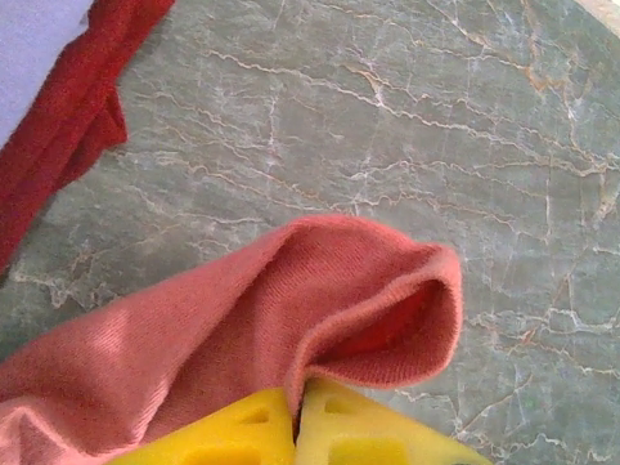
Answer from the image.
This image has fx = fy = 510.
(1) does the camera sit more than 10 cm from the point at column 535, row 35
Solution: yep
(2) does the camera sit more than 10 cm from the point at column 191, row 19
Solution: yep
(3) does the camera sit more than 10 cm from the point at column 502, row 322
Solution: yep
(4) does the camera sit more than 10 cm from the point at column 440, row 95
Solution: yep
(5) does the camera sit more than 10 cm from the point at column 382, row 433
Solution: nope
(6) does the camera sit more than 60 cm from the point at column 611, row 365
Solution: nope
